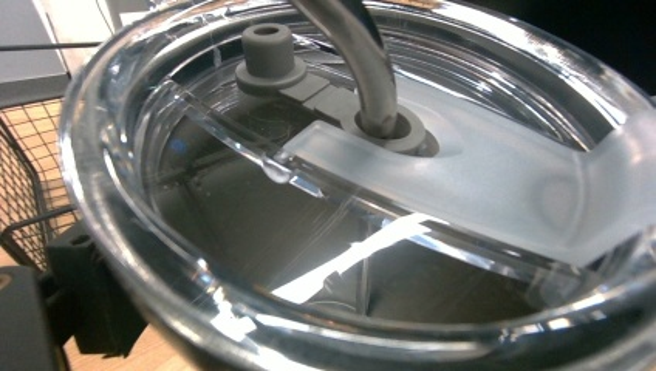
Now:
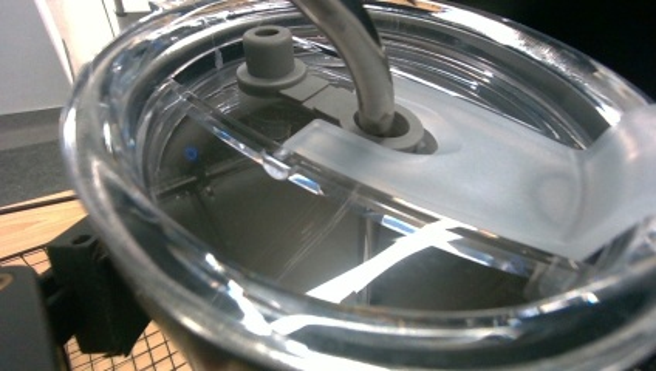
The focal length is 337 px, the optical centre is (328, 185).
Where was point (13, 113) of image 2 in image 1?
[0, 84]
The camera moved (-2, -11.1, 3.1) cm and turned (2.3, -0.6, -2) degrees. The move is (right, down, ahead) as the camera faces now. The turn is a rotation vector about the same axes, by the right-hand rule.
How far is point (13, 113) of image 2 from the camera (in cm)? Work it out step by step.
Match in image 1: (0, 84)
Lens distortion: small
Without the rotation = (0, 84) rotated by (-2.3, 0.6, 2) degrees = (14, 88)
Parallax in y = 88 - 113 = -25 px
Pixels from centre = 88 - 185 = -97 px
Depth = (focal length * move down - pixels from centre * move ahead) / parallax = (337 * (-11.1) - (-97) * 3.1) / (-25) = (-3740.7 - (-300.7)) / (-25) = -3440 / (-25) = 137.6 cm
